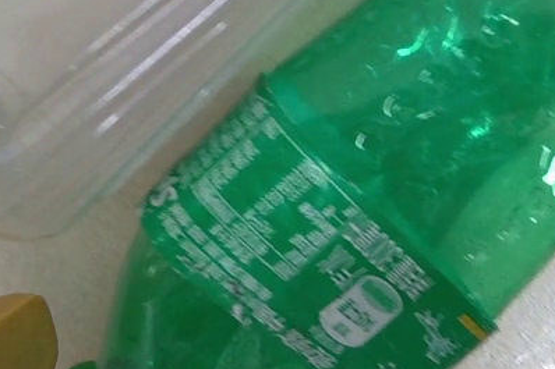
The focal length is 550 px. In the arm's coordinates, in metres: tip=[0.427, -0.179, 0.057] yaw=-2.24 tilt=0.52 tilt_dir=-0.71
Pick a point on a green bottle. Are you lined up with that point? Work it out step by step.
Green bottle: pixel (459, 158)
Spot straight below the gripper: (318, 311)
Offset right in the picture ≈ 0.024 m
Offset up in the picture ≈ 0.028 m
Picture right, in the arm's axes = (cos(yaw), sin(yaw)) = (cos(-2.24), sin(-2.24)) = (-0.620, -0.784)
Picture up, in the arm's axes = (-sin(yaw), cos(yaw)) = (0.784, -0.620)
Move = offset right · picture right + offset up · picture up = 0.024 · (-0.620, -0.784) + 0.028 · (0.784, -0.620) = (0.007, -0.036) m
New position = tip + move = (0.427, -0.179) + (0.007, -0.036) = (0.434, -0.215) m
Distance to move = √(0.007² + (-0.036)²) = 0.037 m
Lined up (within 0.02 m)? 0.037 ≥ 0.02, so no
